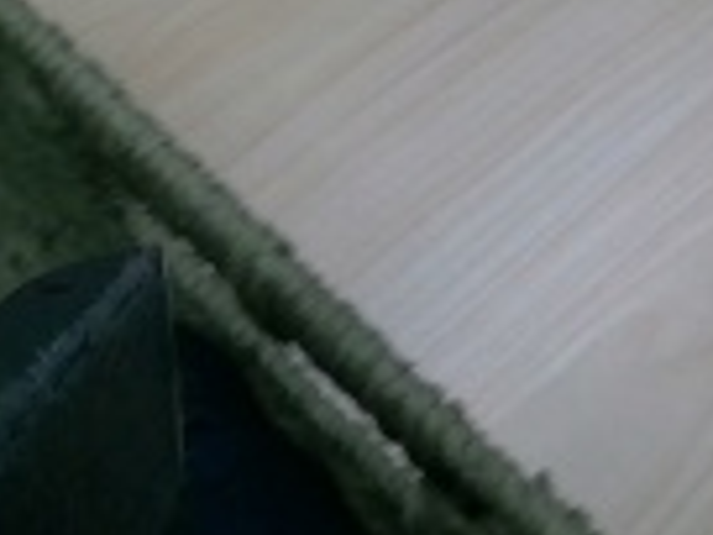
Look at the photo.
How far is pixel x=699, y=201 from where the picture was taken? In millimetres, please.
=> 296
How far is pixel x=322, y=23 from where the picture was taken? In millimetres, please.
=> 339
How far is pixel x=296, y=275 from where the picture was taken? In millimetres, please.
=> 151
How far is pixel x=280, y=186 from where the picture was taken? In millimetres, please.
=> 311
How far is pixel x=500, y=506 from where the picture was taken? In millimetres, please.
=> 136
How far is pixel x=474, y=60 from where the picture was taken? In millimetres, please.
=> 327
